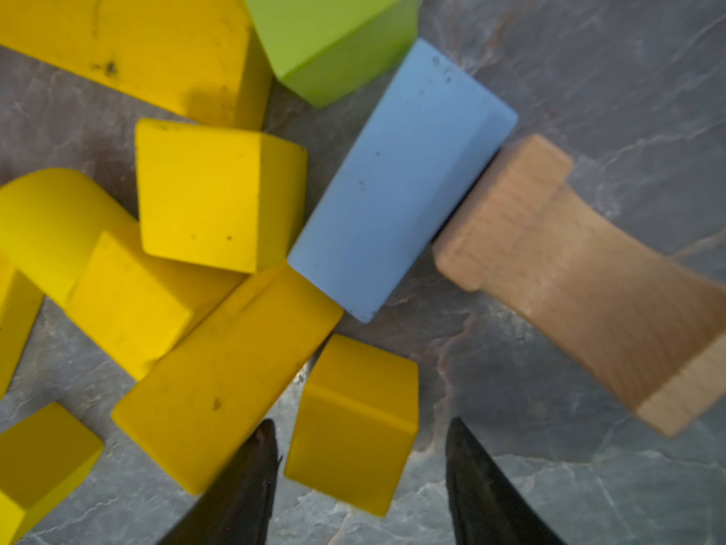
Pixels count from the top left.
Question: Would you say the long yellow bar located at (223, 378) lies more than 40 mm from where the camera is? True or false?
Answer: True.

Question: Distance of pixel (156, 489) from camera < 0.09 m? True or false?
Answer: False.

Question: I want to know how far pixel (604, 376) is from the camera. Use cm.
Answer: I'd say 7.2 cm.

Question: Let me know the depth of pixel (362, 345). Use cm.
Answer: The camera is 10.0 cm from pixel (362, 345).

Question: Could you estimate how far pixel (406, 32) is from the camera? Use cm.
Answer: That's 6.6 cm.

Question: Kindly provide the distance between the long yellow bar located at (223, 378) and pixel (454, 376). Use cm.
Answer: About 7.0 cm, straight-line.

